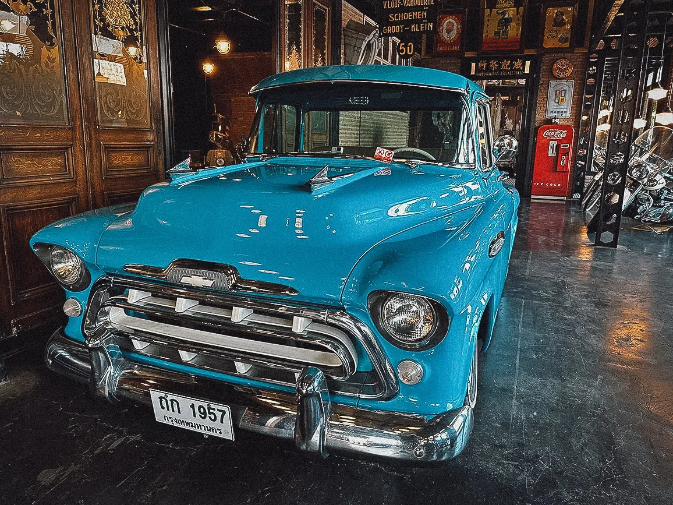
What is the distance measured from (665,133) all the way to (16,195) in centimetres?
939

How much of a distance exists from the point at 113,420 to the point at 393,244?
66.1 inches

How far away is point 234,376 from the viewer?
5.86 feet

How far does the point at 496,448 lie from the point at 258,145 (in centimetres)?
219

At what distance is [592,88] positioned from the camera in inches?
595

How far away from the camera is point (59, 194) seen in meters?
3.47

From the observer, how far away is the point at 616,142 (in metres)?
6.40

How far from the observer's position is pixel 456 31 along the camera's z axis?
39.1 feet

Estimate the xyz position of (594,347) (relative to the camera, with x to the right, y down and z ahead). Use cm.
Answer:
(177, 65, 327)

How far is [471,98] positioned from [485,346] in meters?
1.40

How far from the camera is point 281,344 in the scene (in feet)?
5.71

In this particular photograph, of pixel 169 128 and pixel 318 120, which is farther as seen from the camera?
pixel 169 128

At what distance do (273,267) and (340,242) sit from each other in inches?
9.9

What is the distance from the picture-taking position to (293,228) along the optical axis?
1.74 meters

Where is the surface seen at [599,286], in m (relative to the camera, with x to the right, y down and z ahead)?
(2.61, 0.33, 4.72)

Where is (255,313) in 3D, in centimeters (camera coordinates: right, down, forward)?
(-30, 22, 178)

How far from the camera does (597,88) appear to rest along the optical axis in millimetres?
11570

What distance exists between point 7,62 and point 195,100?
10.6 meters

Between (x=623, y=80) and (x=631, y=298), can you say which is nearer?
(x=631, y=298)

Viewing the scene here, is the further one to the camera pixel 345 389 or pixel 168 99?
pixel 168 99

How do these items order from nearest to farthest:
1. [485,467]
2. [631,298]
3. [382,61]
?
[485,467], [631,298], [382,61]

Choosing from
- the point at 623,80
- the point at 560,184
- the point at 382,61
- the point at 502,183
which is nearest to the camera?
the point at 502,183

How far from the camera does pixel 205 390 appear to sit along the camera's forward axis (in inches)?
68.2
